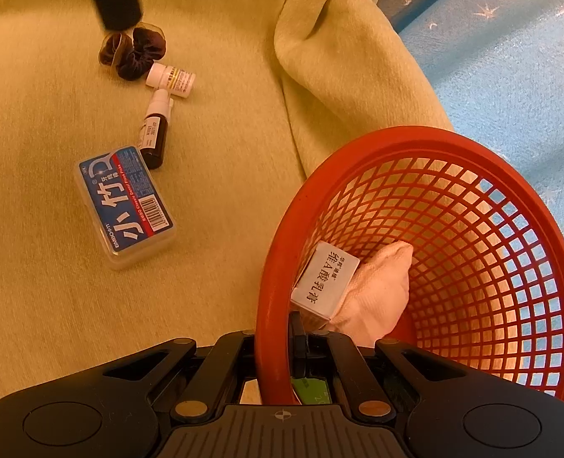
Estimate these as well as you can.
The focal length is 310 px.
### Find the yellow-green blanket and give the pixel.
x=24, y=247

### I need the actual distance from pixel x=33, y=99 to pixel x=92, y=270, not the on-screen one. No need to be exact. Spell it out.
Seventeen centimetres.

### How far is pixel x=209, y=76 from where the picture was taken? No need to be exact. Spell it out.
Twenty-nine centimetres.

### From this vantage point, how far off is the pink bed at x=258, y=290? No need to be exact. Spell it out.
Not in the image.

